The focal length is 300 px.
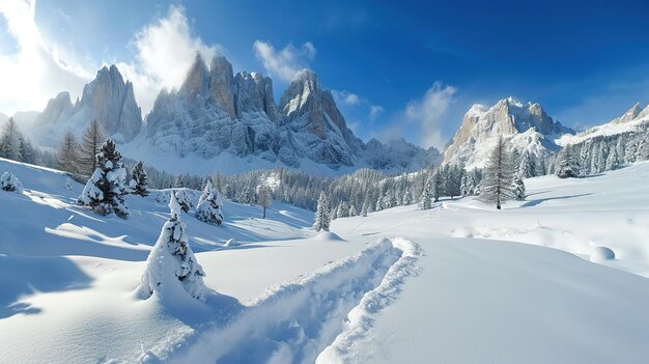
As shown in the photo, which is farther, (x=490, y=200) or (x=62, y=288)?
(x=490, y=200)

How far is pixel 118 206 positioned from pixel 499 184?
3775 cm

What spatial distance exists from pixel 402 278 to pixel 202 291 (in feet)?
20.3

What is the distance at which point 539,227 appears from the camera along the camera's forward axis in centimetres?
1923

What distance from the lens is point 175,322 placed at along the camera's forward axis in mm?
5340

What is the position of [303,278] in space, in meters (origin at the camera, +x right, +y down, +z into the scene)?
(-0.64, 2.89, 9.12)

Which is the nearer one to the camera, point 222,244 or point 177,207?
point 177,207

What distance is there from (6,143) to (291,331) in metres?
65.9

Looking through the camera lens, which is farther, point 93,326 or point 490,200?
point 490,200

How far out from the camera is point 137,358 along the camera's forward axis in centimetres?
425

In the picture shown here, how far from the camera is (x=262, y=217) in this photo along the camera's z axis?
73062 millimetres

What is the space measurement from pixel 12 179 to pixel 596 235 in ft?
118

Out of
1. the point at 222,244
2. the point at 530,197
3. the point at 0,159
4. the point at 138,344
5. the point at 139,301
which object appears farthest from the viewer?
the point at 530,197

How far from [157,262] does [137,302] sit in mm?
757

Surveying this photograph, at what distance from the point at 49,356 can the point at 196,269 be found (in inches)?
98.9

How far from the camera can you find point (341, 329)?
724 cm

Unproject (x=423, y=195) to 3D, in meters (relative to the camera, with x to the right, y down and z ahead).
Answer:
(20.26, 2.76, 62.41)

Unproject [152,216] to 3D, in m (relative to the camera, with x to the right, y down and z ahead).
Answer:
(-15.40, 3.07, 27.36)

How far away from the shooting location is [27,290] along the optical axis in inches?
258

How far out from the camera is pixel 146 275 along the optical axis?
19.7 ft

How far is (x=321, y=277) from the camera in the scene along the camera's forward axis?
9.48 meters

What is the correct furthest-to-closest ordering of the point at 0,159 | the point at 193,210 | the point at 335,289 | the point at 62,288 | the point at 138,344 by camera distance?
1. the point at 193,210
2. the point at 0,159
3. the point at 335,289
4. the point at 62,288
5. the point at 138,344

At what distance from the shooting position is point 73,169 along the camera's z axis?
144 feet
